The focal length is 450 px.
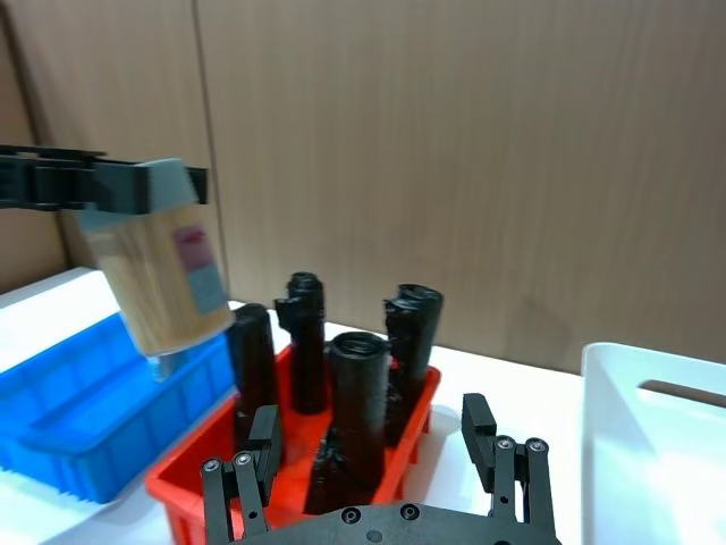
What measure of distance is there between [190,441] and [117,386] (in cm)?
24.0

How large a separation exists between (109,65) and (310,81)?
36.1 cm

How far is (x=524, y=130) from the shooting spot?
505mm

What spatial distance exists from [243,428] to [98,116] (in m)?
0.633

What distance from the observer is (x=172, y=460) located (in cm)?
35.1

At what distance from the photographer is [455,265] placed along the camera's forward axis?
0.600 m

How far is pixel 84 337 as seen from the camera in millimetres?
530

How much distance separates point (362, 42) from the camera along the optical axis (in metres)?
0.543

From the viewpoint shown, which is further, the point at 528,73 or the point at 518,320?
the point at 518,320

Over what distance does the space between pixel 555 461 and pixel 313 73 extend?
0.537 m

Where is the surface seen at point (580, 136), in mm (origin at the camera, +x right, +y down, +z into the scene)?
(239, -149, 485)

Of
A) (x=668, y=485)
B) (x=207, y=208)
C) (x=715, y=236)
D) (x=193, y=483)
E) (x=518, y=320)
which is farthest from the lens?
(x=207, y=208)

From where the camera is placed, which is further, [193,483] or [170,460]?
[193,483]

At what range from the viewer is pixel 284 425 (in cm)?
49.0

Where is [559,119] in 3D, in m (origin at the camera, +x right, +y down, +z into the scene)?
(0.218, -0.168, 0.487)

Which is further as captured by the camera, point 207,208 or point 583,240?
point 207,208

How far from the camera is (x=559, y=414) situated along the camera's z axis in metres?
0.509

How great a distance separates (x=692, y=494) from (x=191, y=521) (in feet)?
1.438

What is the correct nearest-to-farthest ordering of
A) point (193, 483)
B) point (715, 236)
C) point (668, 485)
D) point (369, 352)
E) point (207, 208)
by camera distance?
point (369, 352) → point (193, 483) → point (668, 485) → point (715, 236) → point (207, 208)

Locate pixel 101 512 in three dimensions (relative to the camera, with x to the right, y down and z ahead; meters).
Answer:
(-0.227, 0.209, 0.387)

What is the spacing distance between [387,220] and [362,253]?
6.5cm

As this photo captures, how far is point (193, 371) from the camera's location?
0.481 metres

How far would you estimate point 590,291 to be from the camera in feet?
1.778
